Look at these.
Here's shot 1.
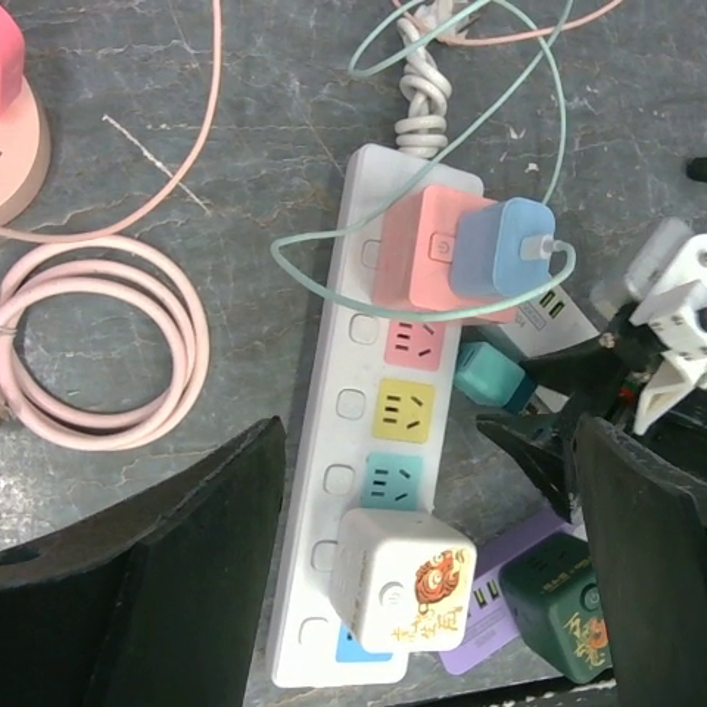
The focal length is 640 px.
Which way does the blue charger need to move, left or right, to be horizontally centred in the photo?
left
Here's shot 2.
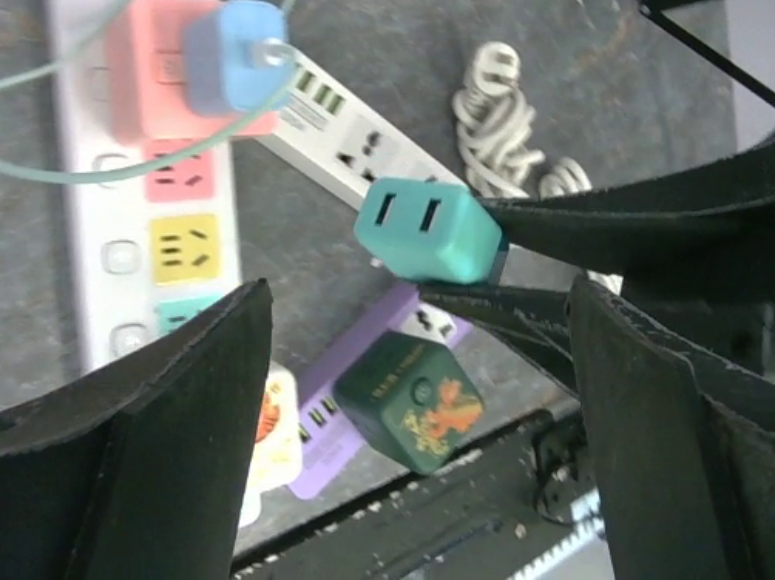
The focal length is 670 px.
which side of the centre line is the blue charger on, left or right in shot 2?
left
